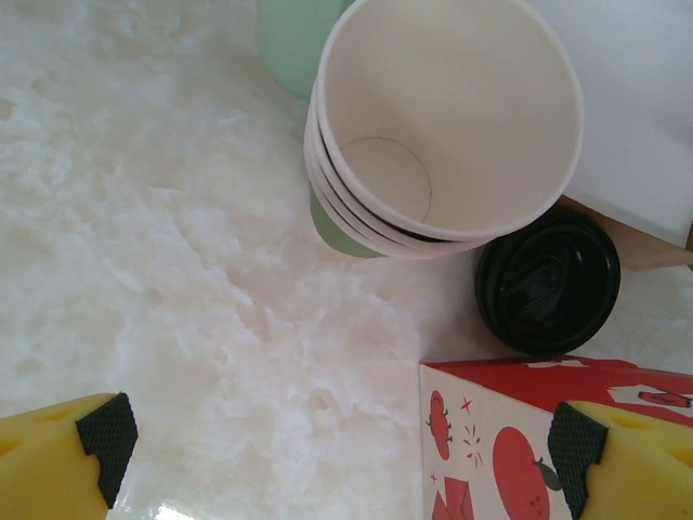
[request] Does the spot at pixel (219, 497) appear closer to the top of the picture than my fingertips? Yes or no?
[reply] No.
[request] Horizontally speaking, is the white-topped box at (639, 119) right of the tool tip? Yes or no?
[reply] Yes.
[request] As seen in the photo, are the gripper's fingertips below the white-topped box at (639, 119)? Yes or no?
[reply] Yes.
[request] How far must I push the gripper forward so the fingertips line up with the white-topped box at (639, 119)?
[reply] 23.0 centimetres.
